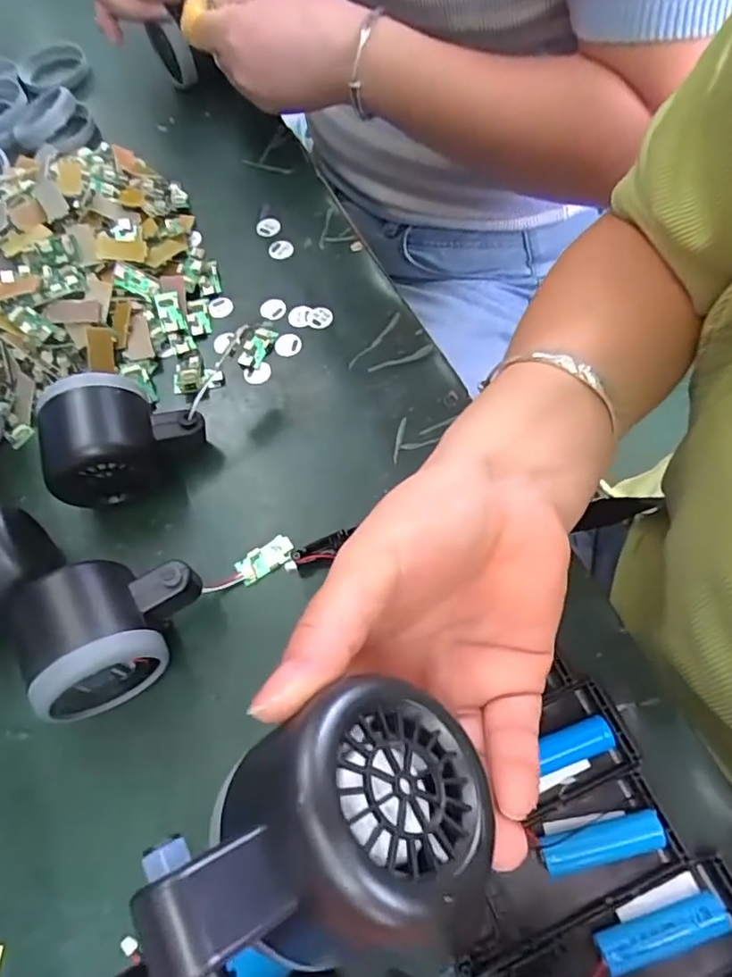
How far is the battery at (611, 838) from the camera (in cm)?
24.6
